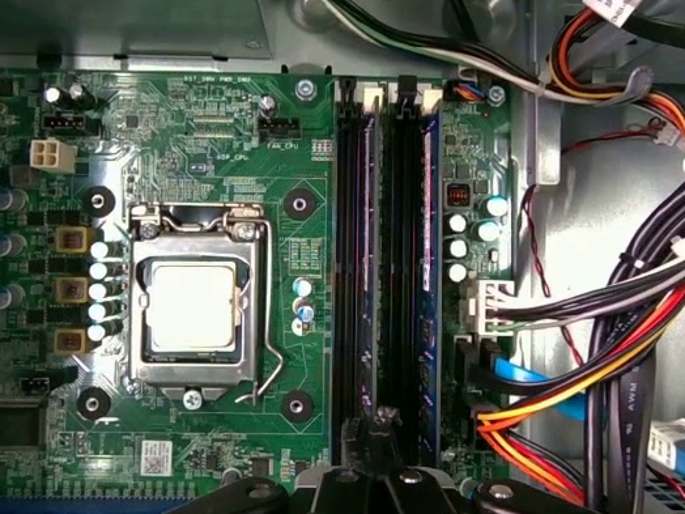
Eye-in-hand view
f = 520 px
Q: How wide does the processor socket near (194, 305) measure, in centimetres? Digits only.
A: 3.1
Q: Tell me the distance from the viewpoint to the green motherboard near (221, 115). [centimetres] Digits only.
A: 19.6
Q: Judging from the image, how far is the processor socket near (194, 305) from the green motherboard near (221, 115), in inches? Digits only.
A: 2.8
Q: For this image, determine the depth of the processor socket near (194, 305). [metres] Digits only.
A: 0.187
